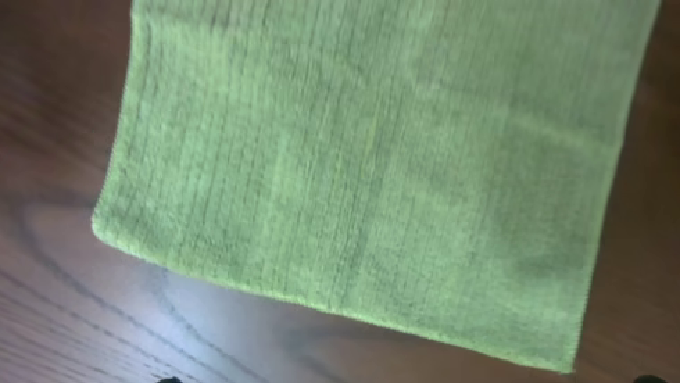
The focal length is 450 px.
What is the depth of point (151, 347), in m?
0.28
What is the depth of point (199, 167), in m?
0.28
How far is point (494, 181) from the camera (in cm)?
28.2
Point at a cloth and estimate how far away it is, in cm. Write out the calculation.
Location: (367, 150)
Opposite edges: (128, 74), (609, 186)
Size in the image = sqrt((609 - 128)^2 + (186 - 74)^2) = 494 px
True size ≈ 30.5 cm
Distance from the camera = focal length * true size / size in the image = 450 * 30.5 / 494 = 27.8 cm
